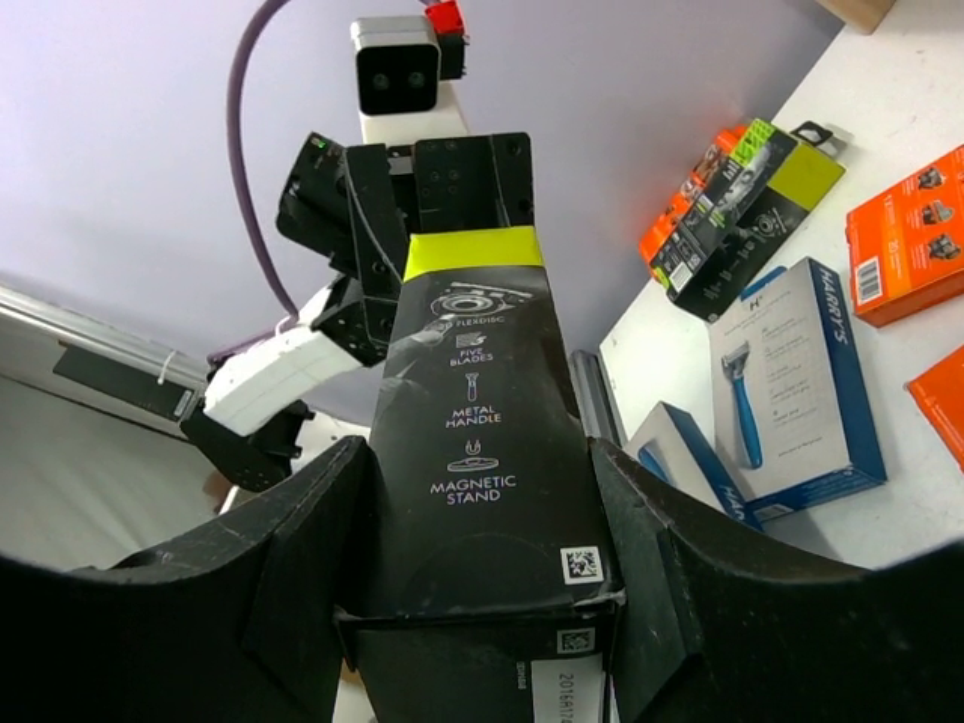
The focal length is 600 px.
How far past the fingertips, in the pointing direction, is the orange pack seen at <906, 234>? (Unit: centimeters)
Roughly 24.7cm ahead of the tips.
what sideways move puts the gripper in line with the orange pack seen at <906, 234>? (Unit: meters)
0.299m to the right.
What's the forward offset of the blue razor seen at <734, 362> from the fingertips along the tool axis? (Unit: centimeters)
Roughly 24.1cm.
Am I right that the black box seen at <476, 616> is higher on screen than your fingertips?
No.
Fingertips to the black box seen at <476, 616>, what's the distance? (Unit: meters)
That's about 0.056m.
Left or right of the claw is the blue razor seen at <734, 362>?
Right, I think.
